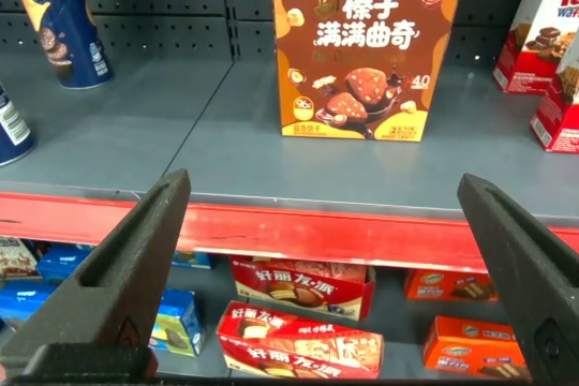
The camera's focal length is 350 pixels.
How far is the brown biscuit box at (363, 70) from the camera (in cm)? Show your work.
Actual span: about 13.2 cm
Edges: (278, 70), (438, 70)
Apparent span = 438 - 278 = 160 px
Depth = focal length * actual span / apparent span = 350 * 13.2 / 160 = 28.9 cm
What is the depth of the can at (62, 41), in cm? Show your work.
Actual span: about 6.0 cm
Edges: (44, 49), (95, 28)
Apparent span = sqrt((95 - 44)^2 + (49 - 28)^2) = 55 px
Depth = focal length * actual span / apparent span = 350 * 6.0 / 55 = 38.2 cm
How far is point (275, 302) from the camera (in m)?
0.650
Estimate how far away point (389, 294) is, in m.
0.668
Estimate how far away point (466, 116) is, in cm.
37.7
